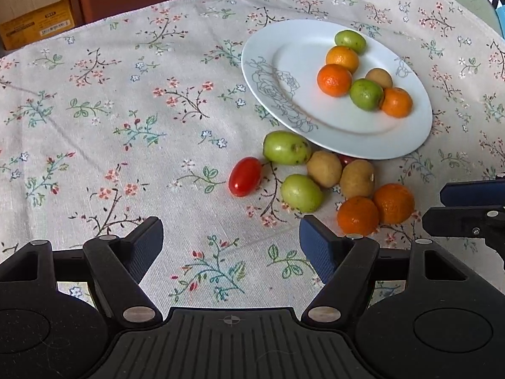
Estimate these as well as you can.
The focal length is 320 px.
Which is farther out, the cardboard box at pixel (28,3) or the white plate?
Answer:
the cardboard box
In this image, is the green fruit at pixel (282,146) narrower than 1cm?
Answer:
no
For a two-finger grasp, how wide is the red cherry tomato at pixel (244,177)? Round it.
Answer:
about 2cm
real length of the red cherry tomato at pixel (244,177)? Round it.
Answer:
about 3cm
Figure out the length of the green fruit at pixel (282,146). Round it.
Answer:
about 4cm
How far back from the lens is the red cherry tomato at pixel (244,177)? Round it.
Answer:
about 22cm
